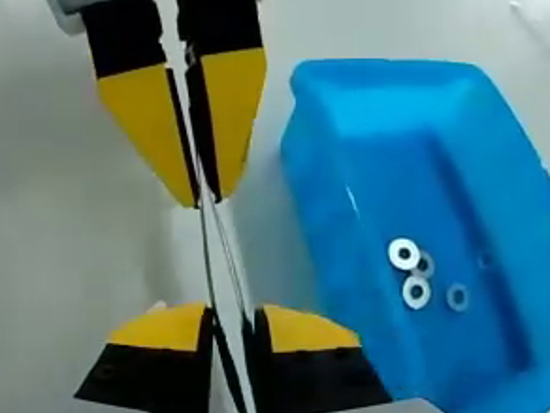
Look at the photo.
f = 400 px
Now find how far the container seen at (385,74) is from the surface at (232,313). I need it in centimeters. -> approx. 12.5 centimeters
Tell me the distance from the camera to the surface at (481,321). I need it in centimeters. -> approx. 17.8 centimeters
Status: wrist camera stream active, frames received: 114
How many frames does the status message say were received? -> 114 frames
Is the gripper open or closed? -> The gripper looks closed or nearly closed, with only a narrow gap between its jaws.
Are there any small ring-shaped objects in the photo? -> Yes, there are a few small rings in the photo.
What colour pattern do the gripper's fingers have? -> The fingers have blocks of yellow and black.
